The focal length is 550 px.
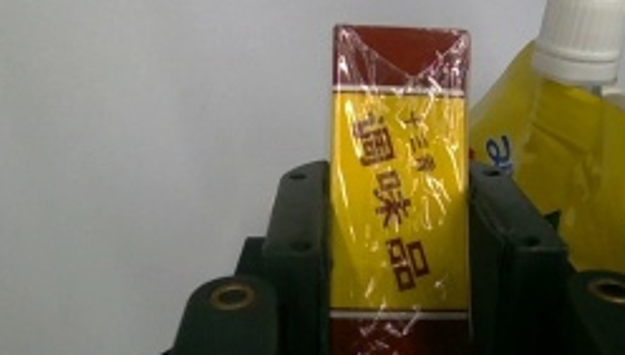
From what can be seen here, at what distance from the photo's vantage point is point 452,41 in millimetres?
92

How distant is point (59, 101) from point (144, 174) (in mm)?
62

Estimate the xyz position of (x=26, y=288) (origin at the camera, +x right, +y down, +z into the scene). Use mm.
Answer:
(-147, 57, 292)

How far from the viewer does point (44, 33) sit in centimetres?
31.2

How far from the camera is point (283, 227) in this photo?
8.1 cm

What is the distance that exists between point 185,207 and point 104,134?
6.0 centimetres

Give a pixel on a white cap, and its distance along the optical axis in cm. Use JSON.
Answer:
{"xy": [583, 28], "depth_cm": 12.4}

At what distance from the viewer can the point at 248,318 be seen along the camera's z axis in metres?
0.066

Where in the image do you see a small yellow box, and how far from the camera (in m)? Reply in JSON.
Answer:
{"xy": [401, 180], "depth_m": 0.092}

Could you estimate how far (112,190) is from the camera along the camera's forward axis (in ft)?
1.001

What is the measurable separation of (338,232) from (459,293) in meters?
0.022

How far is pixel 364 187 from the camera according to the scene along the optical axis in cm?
9.2

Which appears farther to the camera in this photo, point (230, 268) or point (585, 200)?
point (230, 268)

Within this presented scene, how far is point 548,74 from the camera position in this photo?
0.434 ft

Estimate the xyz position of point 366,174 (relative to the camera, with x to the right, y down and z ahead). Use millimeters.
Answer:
(9, 0, 93)

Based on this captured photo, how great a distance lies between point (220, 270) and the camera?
1.006 ft

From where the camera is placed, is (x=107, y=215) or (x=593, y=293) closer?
(x=593, y=293)

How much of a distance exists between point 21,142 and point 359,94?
0.266 meters

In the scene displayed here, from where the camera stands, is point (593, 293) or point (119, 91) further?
point (119, 91)
